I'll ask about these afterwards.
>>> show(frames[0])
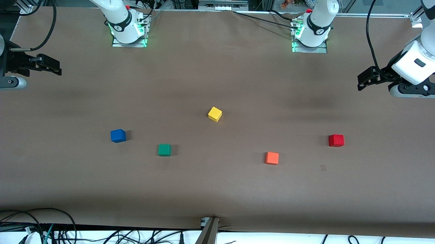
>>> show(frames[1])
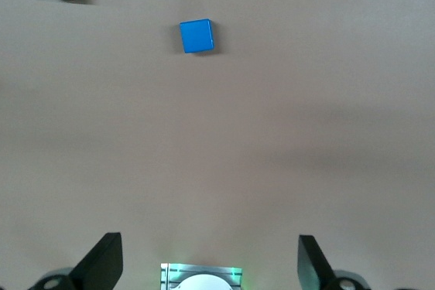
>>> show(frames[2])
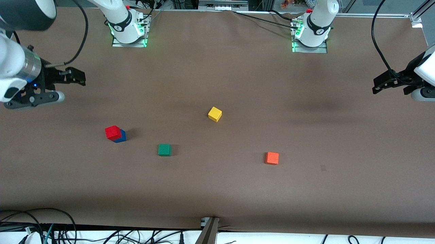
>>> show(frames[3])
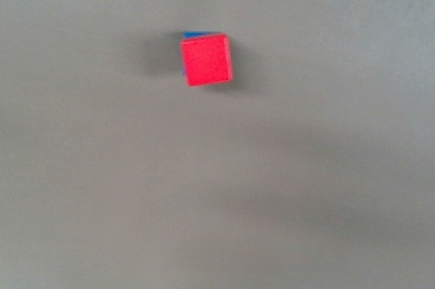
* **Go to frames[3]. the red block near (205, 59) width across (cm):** 5.5
